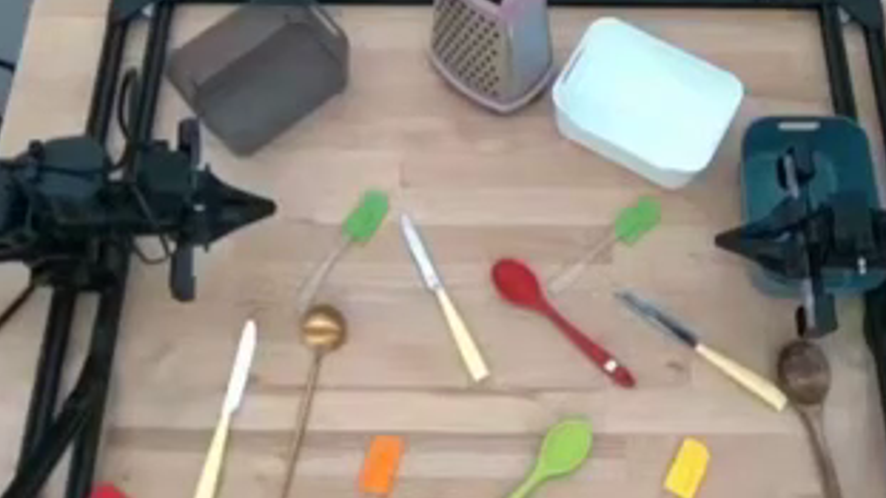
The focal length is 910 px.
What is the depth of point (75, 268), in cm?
91.4
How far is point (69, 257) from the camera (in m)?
0.905
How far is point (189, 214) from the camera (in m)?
0.877
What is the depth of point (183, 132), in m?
0.911
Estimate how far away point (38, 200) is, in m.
0.824
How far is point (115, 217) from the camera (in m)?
0.859
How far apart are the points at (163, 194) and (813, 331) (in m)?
0.599
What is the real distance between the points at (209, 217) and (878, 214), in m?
0.635
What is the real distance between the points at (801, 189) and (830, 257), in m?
0.078
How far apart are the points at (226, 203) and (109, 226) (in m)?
0.112
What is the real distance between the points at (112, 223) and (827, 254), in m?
0.669
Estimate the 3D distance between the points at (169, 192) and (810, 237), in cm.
59.3
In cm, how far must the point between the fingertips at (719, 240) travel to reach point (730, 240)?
1.1
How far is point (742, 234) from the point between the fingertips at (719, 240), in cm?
2.2
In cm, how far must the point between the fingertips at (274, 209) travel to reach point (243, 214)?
3.5
